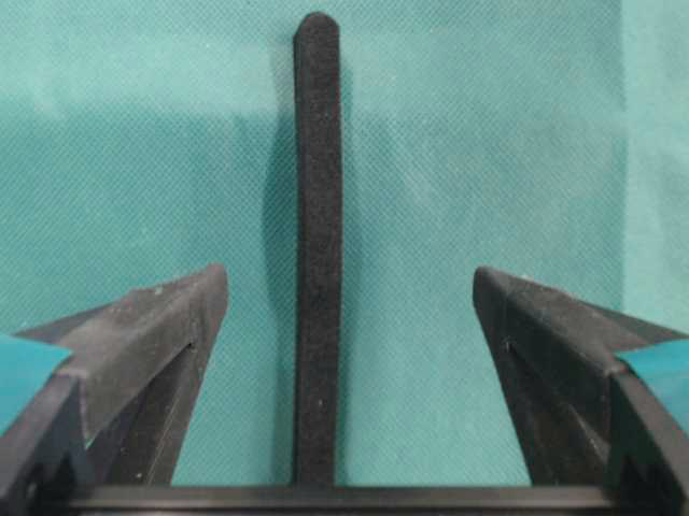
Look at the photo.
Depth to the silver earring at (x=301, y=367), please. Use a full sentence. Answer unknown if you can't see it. unknown
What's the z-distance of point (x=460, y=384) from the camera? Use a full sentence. Along the camera's viewing axis, point (x=460, y=384) is 0.197 meters out.
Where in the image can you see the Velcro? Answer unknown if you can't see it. (x=318, y=247)
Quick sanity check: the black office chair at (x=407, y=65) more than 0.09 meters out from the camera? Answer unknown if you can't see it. unknown
